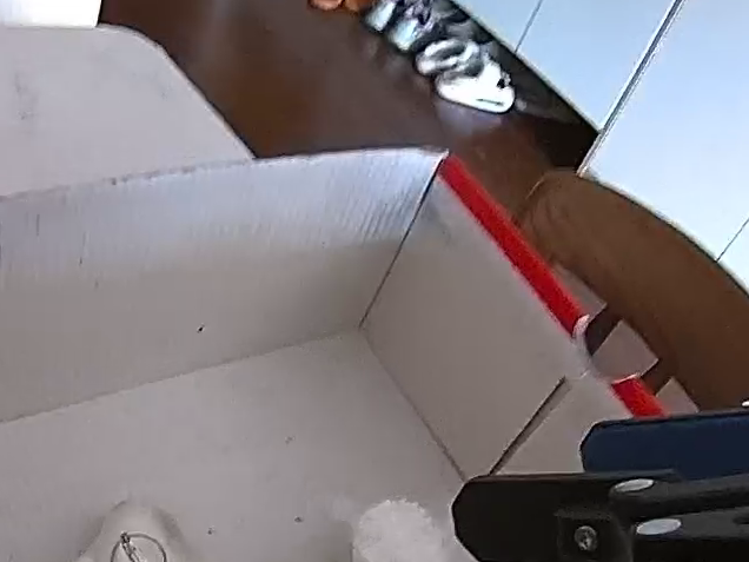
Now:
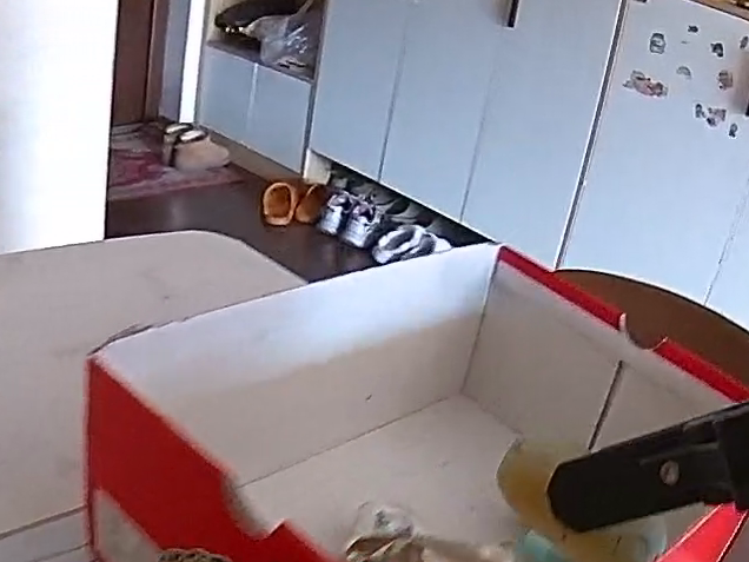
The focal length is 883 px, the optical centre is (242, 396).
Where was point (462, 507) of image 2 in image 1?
[283, 516]
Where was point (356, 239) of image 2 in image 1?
[402, 41]
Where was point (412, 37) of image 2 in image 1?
out of view
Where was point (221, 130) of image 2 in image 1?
out of view
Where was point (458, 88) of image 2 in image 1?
out of view
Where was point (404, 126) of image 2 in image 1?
out of view
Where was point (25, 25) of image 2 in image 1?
out of view
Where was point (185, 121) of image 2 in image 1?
out of view
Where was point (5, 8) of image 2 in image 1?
out of view
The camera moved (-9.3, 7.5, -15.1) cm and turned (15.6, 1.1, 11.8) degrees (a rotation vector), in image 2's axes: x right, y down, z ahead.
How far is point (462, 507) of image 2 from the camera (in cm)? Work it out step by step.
Match in image 1: (283, 516)
Lens distortion: small
Without the rotation = (283, 516) rotated by (-15.6, -1.1, -11.8) degrees = (320, 764)
Disparity in y = 764 - 507 = 257 px
Pixels from centre = 764 - 396 = 368 px
Depth = (focal length × move down - pixels from centre × move ahead) / disparity = (883 × 7.5 - 368 × (-15.1)) / 257 = (6622.5 - (-5556.8)) / 257 = 12179.3 / 257 = 47.4 cm
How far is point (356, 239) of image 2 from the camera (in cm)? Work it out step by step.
Match in image 1: (402, 41)
Lens distortion: too large to triangulate
Depth ≈ 265.0 cm
